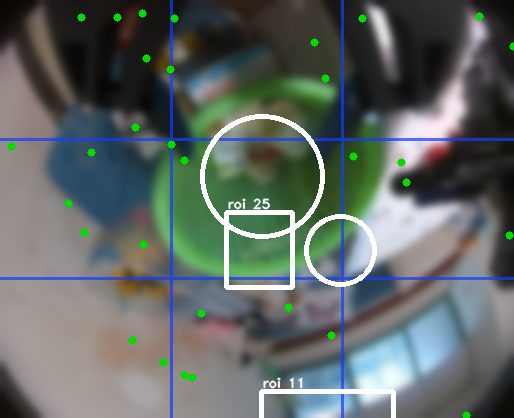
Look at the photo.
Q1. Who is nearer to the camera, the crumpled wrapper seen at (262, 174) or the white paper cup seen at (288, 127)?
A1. The white paper cup is nearer the lens.

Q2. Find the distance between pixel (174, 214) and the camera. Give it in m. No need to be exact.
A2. That's 0.20 m.

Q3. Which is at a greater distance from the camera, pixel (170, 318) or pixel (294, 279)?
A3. The more distant is pixel (294, 279).

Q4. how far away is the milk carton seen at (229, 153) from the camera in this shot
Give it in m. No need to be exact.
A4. Roughly 0.36 m from the viewpoint.

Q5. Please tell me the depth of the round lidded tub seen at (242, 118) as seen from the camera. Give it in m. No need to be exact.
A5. Roughly 0.26 m from the viewpoint.

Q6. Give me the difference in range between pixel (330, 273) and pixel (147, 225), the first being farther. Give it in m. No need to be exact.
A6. 0.51 m.

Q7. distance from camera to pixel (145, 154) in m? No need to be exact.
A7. Its depth is about 0.45 m.

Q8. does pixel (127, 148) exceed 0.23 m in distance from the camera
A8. yes

